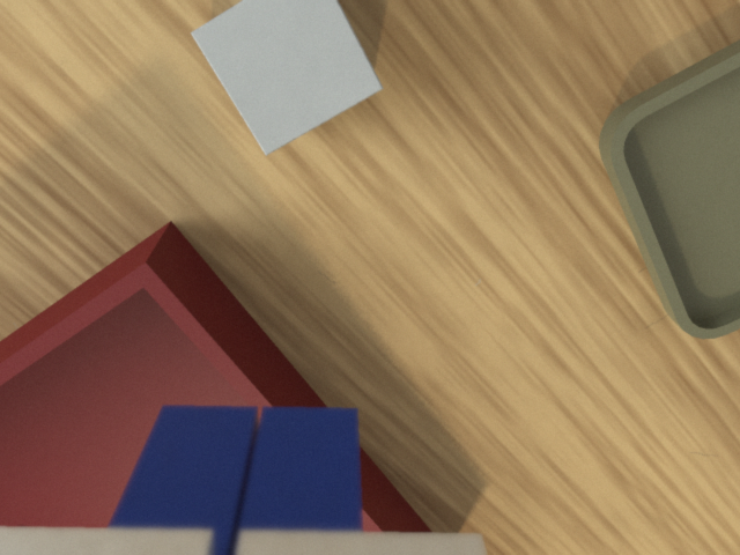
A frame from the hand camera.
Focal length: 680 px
The Euclidean distance from the spot at pixel (x=26, y=78) to the block at (x=287, y=65) measures four inches.
The Euclidean distance from the tray at (x=732, y=177) to the spot at pixel (x=392, y=269) measures five inches.
The Euclidean distance from the spot at pixel (x=258, y=81) to the spot at pixel (x=334, y=300) measures four inches.
The Euclidean distance from the spot at pixel (x=24, y=305) to the spot at pixel (x=207, y=109) measures four inches.
From where the picture was taken, the block at (x=287, y=65) is about seven inches away.
Depth-wise, of the spot at pixel (x=258, y=81) and the spot at pixel (x=120, y=134), the nearer is the spot at pixel (x=258, y=81).
Looking through the camera, the spot at pixel (x=26, y=78) is about eight inches away.
